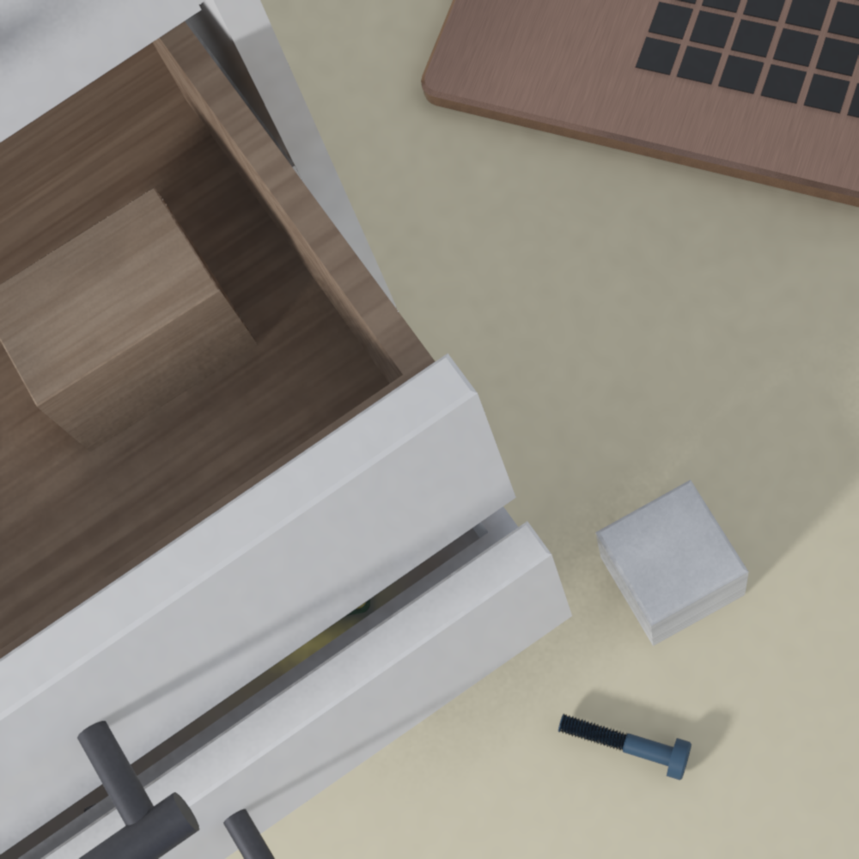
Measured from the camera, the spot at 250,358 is 43.6 cm away.
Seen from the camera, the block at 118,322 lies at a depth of 40.2 cm.
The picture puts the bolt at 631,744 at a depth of 57.7 cm.
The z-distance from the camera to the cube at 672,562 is 56.7 cm.
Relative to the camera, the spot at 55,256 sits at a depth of 41.2 cm.
